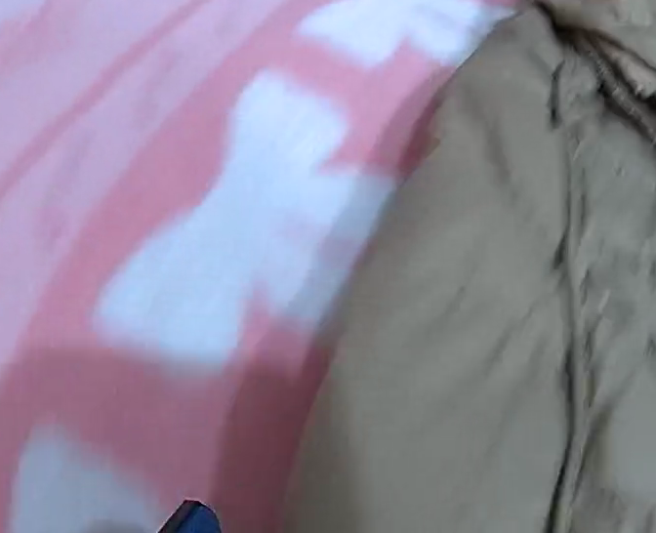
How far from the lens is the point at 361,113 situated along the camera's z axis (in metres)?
0.221

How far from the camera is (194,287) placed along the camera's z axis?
0.170m

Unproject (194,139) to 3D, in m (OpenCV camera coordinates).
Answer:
(-0.047, -0.044, 0.201)

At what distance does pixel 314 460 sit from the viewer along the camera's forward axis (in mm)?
125

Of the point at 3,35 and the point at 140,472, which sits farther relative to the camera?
the point at 3,35

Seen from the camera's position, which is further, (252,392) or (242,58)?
(242,58)

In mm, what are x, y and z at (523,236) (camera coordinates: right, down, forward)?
(55, -9, 163)

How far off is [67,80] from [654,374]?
228 millimetres

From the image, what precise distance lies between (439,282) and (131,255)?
9.1 cm

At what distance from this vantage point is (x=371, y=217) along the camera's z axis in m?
0.194

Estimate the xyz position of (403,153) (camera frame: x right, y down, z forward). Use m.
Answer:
(0.026, -0.041, 0.213)

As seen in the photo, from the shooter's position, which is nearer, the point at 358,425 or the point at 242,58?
the point at 358,425

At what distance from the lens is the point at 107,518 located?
132mm

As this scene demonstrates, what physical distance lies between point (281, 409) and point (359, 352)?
32 millimetres

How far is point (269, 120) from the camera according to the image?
0.210 m

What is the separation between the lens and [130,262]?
0.172 m

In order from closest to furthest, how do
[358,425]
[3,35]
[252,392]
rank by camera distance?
1. [358,425]
2. [252,392]
3. [3,35]

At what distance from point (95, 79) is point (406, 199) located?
0.447 ft

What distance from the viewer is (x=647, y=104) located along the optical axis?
0.681 feet

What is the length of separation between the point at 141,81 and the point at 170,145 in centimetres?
3.9

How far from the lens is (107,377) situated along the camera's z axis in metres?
0.152

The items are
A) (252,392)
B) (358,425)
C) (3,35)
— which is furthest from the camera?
(3,35)

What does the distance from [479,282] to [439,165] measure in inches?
1.55
